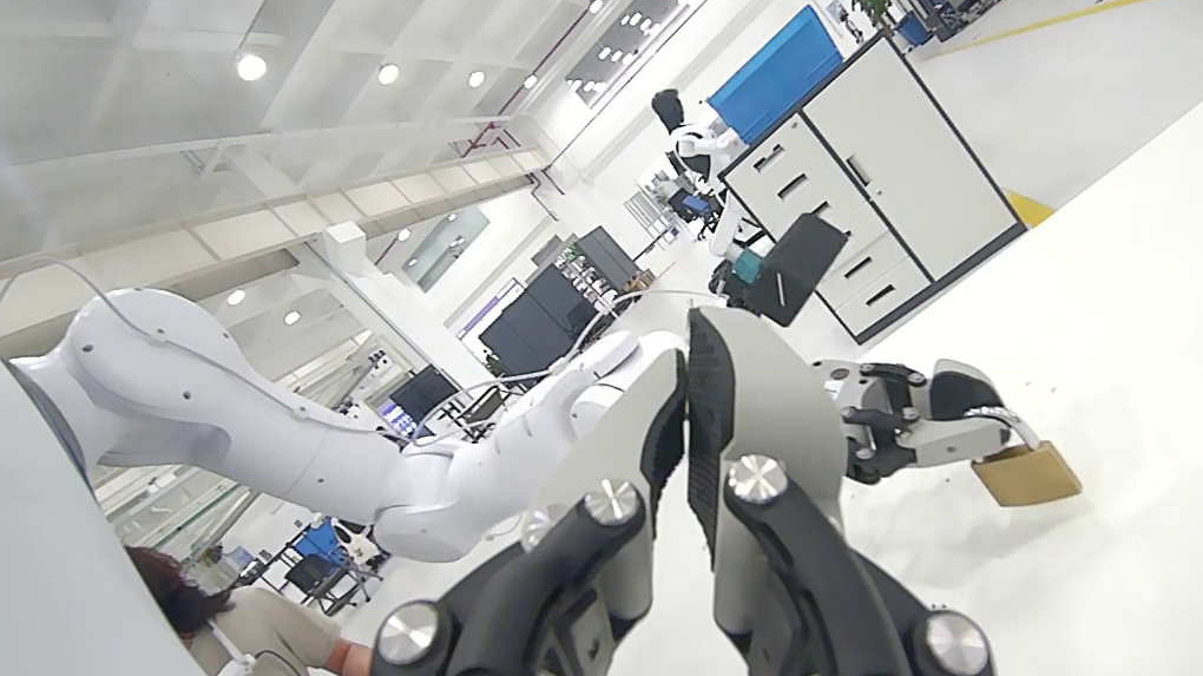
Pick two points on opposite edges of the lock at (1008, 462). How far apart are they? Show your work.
Actual size ~ 3.9 cm
Edge pixels: (981, 482), (1040, 440)
Size in pixels = sqrt((1040 - 981)**2 + (482 - 440)**2) = 72 px
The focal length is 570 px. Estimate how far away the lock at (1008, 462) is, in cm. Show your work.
Depth = focal length * actual size / size in pixels = 570 * 3.9 / 72 = 30.9 cm
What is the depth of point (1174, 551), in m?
0.233
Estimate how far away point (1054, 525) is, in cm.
29.0
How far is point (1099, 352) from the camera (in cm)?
35.8
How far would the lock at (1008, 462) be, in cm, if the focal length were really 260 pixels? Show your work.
Depth = focal length * actual size / size in pixels = 260 * 3.9 / 72 = 14.1 cm
